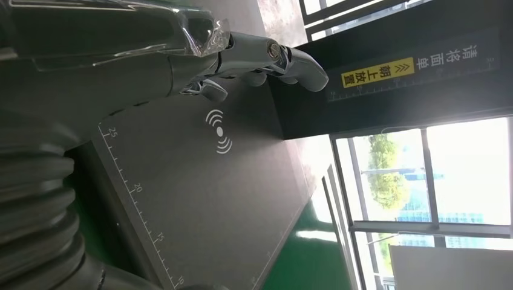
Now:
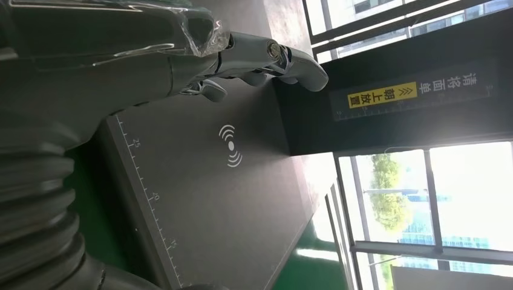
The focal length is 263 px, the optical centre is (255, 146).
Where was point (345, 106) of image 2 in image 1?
[339, 86]
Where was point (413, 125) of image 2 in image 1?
[410, 103]
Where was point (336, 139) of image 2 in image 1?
[331, 121]
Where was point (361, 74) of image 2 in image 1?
[355, 50]
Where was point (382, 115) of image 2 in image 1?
[377, 93]
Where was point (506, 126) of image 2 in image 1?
[507, 101]
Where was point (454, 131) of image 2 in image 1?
[452, 108]
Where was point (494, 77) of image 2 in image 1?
[496, 48]
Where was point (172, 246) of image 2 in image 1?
[159, 239]
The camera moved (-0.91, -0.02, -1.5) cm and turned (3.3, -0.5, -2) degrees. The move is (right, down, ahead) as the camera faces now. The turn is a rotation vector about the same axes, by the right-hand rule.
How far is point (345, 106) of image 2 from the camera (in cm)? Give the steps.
Match in image 1: (339, 86)
Lens distortion: small
Without the rotation = (339, 86) rotated by (-3.3, 0.5, 2) degrees = (342, 105)
Parallax in x = 342 - 345 = -3 px, too small to triangulate
Depth by eye ≈ 40.4 cm
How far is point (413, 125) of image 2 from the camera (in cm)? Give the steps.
Match in image 1: (410, 103)
Lens distortion: small
Without the rotation = (410, 103) rotated by (-3.3, 0.5, 2) degrees = (413, 124)
Parallax in y = 124 - 125 = -1 px, too small to triangulate
Depth by eye ≈ 36.5 cm
